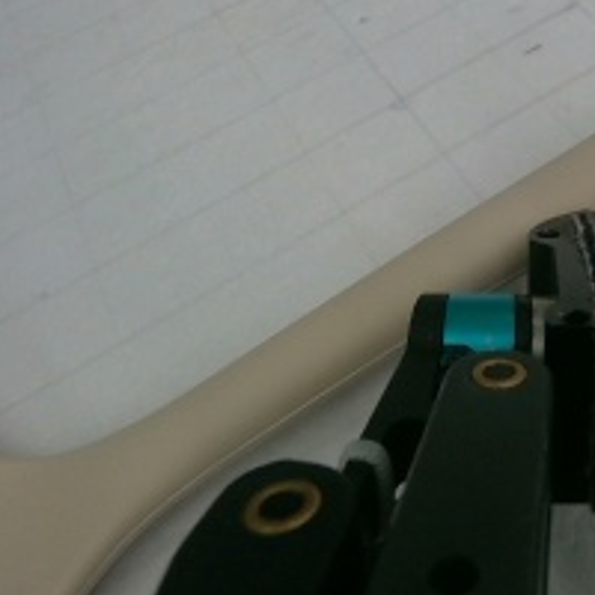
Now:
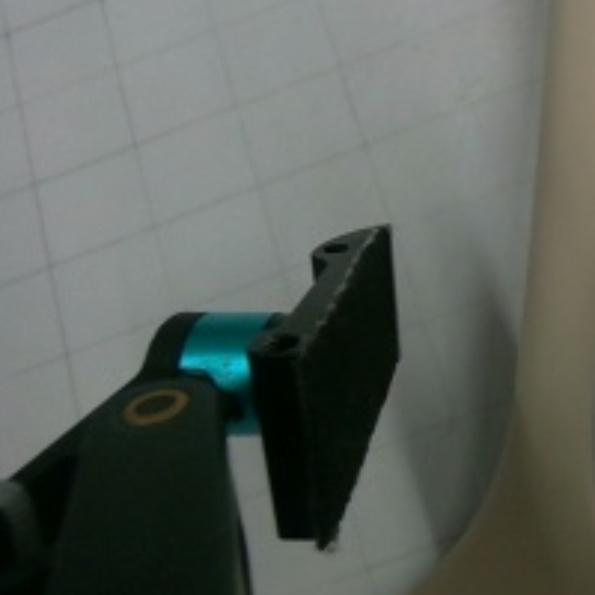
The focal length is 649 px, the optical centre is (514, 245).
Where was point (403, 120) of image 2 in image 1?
out of view
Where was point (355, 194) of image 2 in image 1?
out of view
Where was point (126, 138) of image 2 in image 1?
out of view
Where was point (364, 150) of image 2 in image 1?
out of view
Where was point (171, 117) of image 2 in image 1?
out of view
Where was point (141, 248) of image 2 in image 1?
out of view
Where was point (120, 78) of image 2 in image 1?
out of view
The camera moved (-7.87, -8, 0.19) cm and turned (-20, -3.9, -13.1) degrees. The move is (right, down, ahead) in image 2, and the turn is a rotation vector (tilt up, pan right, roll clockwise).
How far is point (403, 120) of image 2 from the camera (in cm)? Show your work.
Match in image 1: out of view, so can't triangulate
Depth ≈ 13.4 cm
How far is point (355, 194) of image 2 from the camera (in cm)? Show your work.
Match in image 1: out of view, so can't triangulate
Depth ≈ 13.1 cm
